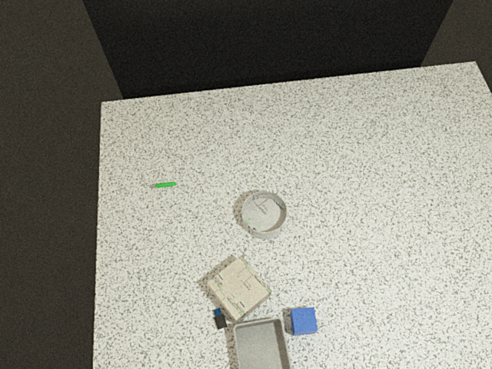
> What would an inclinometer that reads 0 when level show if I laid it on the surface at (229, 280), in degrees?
0°.
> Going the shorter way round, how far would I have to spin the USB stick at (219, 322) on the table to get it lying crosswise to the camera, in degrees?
70°.
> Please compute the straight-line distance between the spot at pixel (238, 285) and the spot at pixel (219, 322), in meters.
0.070 m.
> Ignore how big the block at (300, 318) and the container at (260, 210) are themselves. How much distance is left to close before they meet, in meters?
0.136 m.
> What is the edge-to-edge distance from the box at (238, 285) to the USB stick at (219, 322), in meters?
0.006 m.
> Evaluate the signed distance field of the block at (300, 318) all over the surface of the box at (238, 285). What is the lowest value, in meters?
0.043 m.
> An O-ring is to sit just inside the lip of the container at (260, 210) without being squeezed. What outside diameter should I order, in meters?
0.080 m.
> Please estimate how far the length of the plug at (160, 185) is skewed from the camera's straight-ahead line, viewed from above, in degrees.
85°.
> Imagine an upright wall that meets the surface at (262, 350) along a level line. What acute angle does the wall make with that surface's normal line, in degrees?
0°.
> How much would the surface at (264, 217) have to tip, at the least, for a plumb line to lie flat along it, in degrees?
90°.
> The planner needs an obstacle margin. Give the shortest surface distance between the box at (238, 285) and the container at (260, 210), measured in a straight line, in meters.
0.051 m.
